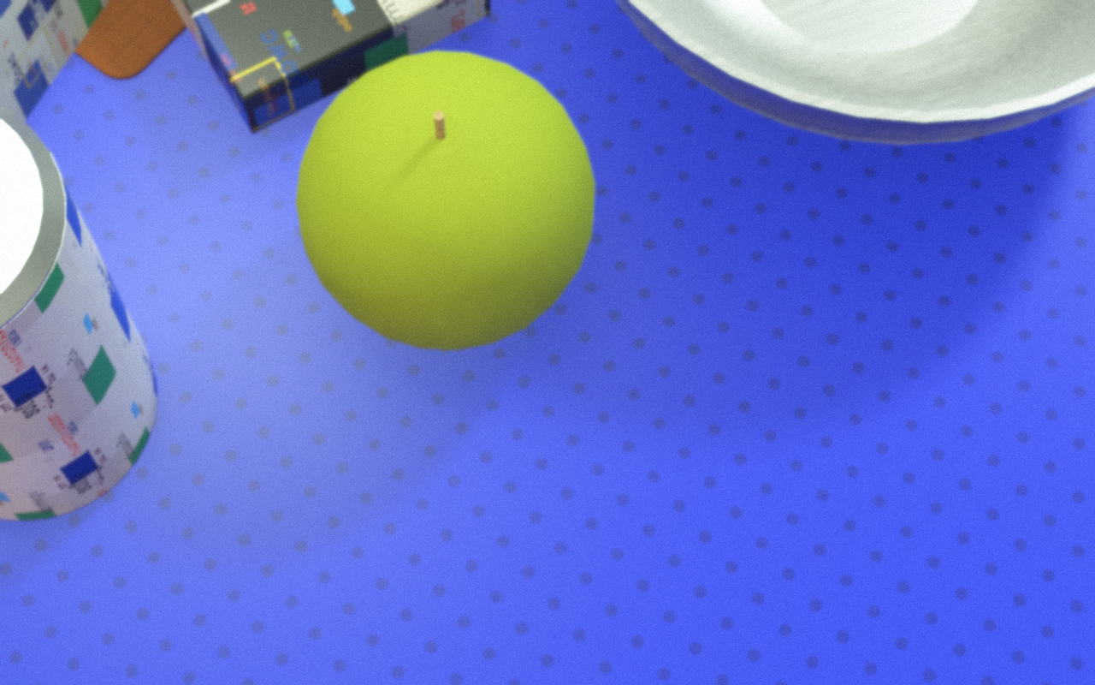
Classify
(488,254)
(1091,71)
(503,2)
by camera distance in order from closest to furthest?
(488,254) → (1091,71) → (503,2)

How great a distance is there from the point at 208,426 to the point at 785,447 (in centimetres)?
15.8

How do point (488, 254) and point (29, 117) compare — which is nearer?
point (488, 254)

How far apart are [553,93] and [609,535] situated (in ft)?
0.445

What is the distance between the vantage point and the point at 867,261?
21.52 inches

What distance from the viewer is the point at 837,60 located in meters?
0.565

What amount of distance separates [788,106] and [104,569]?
8.54 inches

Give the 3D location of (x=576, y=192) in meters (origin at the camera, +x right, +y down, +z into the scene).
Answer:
(0.007, -0.038, 0.492)

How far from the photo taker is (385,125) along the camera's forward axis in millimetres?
481

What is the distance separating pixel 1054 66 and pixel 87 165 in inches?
10.95

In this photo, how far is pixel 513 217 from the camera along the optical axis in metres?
0.478

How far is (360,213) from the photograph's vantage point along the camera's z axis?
0.479 m

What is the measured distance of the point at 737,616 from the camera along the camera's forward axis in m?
0.507

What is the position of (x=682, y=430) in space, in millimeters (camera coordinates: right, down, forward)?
(37, 24, 527)

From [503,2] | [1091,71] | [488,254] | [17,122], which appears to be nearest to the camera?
[17,122]

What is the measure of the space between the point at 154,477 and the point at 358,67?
0.132m

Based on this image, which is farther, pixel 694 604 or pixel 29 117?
pixel 29 117

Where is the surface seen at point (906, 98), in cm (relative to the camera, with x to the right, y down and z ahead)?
(10.3, -7.0, 55.4)

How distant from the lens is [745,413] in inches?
20.81

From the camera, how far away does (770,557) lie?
1.684ft

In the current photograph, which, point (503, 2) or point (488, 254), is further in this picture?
point (503, 2)

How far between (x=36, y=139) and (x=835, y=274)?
23.0 centimetres

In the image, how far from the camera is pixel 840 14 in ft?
1.879
